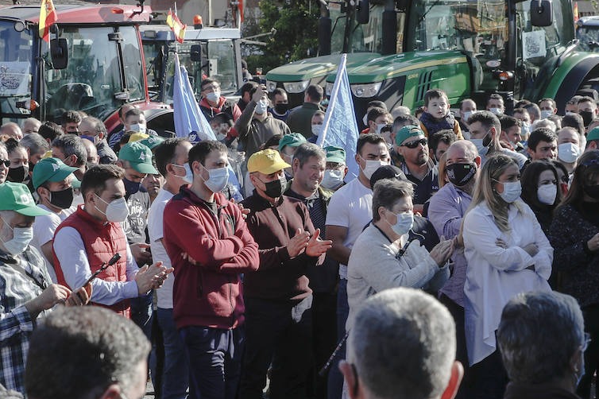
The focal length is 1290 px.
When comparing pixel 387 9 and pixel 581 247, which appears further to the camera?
pixel 387 9

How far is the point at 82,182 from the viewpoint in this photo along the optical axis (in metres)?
6.58

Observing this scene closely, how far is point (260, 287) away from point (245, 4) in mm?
39075

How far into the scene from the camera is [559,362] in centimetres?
358

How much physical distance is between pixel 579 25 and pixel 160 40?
10200mm

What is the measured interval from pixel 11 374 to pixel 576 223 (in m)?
3.53

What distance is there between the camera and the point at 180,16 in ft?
146

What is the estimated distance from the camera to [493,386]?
7242mm

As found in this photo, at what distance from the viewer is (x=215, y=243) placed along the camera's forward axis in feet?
21.9

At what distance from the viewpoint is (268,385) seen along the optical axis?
8.79 m

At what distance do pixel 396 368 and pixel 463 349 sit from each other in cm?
462

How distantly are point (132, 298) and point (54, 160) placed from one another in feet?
3.50

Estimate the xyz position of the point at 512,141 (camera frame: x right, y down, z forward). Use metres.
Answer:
(2.01, -0.54, 12.21)

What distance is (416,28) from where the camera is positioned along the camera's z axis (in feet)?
60.8

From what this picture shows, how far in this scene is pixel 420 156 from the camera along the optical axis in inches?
358

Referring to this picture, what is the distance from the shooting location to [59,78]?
1581cm

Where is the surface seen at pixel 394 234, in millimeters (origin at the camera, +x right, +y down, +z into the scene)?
(502, 183, 6801)

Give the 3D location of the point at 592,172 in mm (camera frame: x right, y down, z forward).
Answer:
(1703, -154, 7520)

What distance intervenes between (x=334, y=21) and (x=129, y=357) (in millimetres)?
18438

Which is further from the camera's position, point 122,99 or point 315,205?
point 122,99

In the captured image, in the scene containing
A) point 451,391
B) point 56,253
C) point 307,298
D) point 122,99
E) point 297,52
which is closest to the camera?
point 451,391

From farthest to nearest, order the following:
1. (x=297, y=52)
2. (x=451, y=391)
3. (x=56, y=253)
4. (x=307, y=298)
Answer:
(x=297, y=52)
(x=307, y=298)
(x=56, y=253)
(x=451, y=391)
